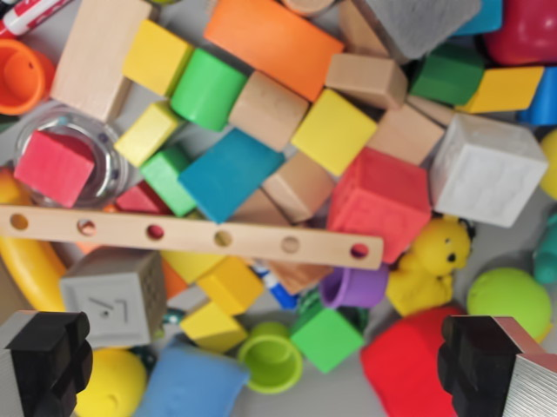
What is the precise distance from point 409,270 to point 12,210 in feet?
0.98

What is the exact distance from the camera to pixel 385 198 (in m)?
0.29

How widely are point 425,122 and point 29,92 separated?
11.74 inches

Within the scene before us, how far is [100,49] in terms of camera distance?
0.31 metres

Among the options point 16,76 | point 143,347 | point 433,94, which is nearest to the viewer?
point 433,94

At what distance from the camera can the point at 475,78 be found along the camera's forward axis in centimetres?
29.9

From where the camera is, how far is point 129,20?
0.30m

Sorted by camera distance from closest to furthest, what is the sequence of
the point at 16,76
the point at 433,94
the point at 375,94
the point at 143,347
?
1. the point at 375,94
2. the point at 433,94
3. the point at 16,76
4. the point at 143,347

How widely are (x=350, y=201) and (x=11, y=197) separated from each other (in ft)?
0.83

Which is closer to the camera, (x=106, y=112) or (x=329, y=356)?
(x=106, y=112)

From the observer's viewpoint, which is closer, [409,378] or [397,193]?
[397,193]

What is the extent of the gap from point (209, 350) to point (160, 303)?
67mm

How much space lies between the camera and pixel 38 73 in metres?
0.30

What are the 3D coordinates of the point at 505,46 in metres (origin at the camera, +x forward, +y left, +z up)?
(0.283, -0.140, 0.104)

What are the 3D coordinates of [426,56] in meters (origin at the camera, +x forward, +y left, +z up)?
(0.297, -0.095, 0.103)

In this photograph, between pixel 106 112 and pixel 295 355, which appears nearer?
pixel 106 112

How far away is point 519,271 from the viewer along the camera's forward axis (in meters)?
0.35

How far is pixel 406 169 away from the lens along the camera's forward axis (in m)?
0.33

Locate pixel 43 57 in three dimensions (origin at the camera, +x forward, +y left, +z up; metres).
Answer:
(0.314, 0.171, 0.108)

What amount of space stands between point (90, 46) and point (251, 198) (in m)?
0.15

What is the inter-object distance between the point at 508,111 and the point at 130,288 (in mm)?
307

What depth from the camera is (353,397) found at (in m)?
0.37

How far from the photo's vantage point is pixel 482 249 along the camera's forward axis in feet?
1.22
